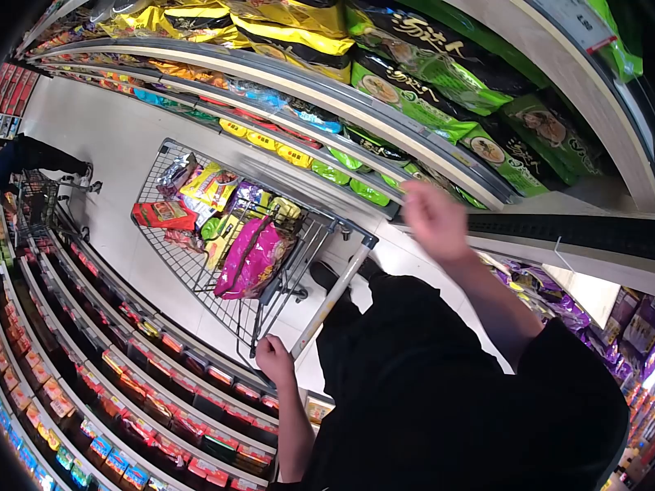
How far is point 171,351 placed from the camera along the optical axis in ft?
4.32

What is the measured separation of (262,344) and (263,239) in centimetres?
27.6

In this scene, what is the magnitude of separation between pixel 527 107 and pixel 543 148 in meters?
0.10

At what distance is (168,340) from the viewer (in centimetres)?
136.1

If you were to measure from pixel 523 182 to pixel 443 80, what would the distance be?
0.25 m

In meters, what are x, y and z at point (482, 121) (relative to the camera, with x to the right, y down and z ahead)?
(0.218, -0.179, 0.276)

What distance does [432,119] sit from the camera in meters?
0.32

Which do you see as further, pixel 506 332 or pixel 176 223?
pixel 176 223

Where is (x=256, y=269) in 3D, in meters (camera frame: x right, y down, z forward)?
(-0.197, 0.067, 0.681)

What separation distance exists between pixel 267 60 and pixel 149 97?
128.3 centimetres

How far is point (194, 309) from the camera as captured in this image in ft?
4.95

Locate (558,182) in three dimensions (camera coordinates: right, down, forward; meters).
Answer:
(0.367, -0.103, 0.265)

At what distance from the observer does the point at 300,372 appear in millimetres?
1523

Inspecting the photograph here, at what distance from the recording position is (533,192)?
33.0 cm

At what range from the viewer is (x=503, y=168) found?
0.34 metres

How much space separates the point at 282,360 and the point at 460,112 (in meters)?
0.62

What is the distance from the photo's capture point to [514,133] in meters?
0.26

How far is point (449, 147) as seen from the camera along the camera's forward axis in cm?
36.4

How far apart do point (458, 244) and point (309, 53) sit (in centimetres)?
35.0
